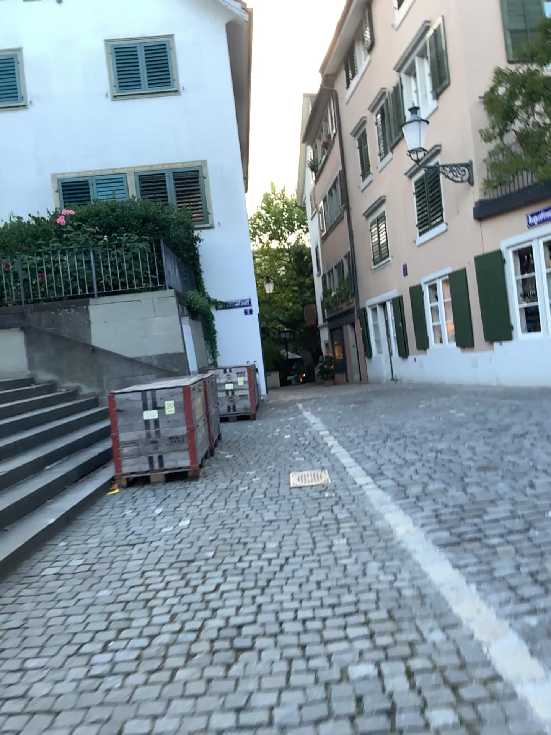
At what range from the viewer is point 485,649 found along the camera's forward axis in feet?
7.95

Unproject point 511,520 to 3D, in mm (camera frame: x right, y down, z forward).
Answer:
(1485, 1005, 3846)

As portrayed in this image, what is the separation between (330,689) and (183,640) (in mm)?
780

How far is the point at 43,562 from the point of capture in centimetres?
389

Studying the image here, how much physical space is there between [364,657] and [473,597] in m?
0.71

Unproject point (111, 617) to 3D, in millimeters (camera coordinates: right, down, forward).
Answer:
(-809, 1284, 3055)

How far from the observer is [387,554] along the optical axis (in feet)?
11.7

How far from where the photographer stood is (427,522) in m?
4.01

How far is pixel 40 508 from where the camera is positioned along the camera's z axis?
4711 mm

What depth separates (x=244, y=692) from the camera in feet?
7.56

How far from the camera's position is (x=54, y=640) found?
285 centimetres

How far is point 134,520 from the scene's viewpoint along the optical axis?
470cm

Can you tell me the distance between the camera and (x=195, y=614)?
301cm

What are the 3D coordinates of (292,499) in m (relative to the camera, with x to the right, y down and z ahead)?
(0.15, 1.12, 4.91)
